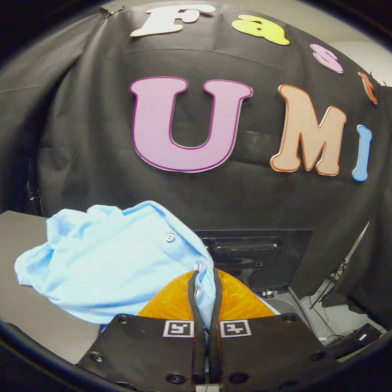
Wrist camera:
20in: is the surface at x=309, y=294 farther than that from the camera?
yes

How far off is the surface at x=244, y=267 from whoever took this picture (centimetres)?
Its depth is about 36.4cm.

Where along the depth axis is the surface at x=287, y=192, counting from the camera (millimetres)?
It's about 538mm away.

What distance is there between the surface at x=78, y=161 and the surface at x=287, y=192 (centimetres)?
It comes to 69.3cm.

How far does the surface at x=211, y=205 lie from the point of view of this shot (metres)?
It's 0.549m away.

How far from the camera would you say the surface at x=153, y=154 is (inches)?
Maybe 19.2in.

